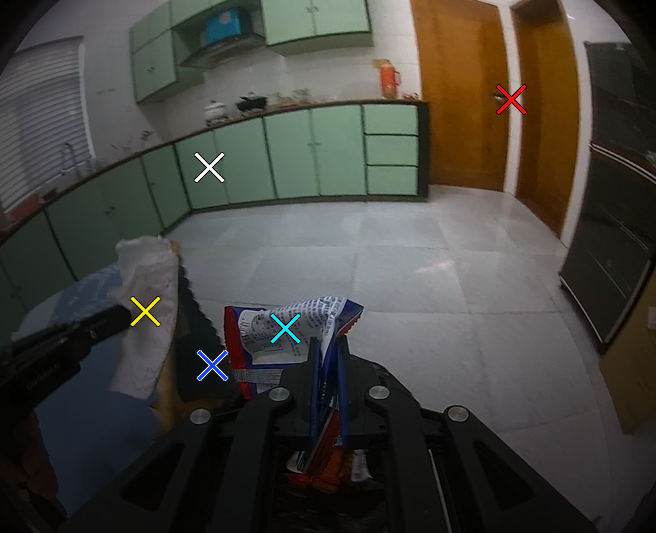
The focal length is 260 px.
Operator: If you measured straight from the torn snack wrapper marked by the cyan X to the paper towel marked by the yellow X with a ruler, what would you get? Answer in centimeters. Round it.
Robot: 10 centimetres
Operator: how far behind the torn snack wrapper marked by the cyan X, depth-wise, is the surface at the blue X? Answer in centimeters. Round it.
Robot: 50 centimetres
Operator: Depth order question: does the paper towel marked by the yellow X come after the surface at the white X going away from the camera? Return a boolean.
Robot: false
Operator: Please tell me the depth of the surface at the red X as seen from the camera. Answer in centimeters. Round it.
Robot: 154 centimetres
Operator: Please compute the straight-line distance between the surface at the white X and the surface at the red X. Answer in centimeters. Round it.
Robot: 287 centimetres
